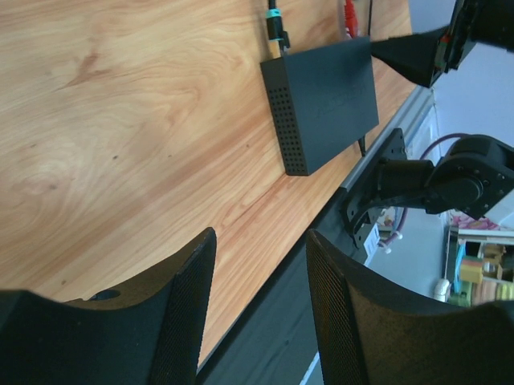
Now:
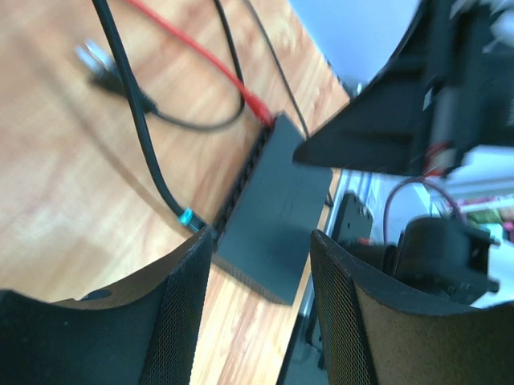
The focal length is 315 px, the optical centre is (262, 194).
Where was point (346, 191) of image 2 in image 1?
[396, 127]
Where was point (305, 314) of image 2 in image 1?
[346, 188]
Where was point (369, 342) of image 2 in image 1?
on the gripper
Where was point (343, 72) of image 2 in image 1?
hidden
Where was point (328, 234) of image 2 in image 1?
[376, 146]
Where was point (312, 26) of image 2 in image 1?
out of view
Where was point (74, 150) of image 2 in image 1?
out of view
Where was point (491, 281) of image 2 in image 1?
out of view
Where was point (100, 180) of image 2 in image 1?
out of view
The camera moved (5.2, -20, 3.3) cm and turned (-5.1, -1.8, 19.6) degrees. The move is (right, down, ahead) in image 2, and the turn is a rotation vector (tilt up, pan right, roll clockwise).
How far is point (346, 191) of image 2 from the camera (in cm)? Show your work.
In image 1: (396, 127)
Lens distortion: small
With the camera's turn undone = (396, 127) rotated by (5.1, 1.8, -19.6) degrees = (375, 51)
Parallax in y = 51 - 191 = -140 px
Pixels from centre = 51 - 194 = -143 px
Depth = (focal length * move down - pixels from centre * move ahead) / parallax = (315 * (-20) - (-143) * 3.3) / (-140) = (-6300 - (-471.9)) / (-140) = -5828.1 / (-140) = 41.6 cm
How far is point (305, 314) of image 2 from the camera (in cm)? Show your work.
In image 1: (346, 188)
Lens distortion: small
With the camera's turn undone = (346, 188) rotated by (5.1, 1.8, -19.6) degrees = (346, 130)
Parallax in y = 130 - 314 = -184 px
Pixels from centre = 130 - 194 = -64 px
Depth = (focal length * move down - pixels from centre * move ahead) / parallax = (315 * (-20) - (-64) * 3.3) / (-184) = (-6300 - (-211.2)) / (-184) = -6088.8 / (-184) = 33.1 cm
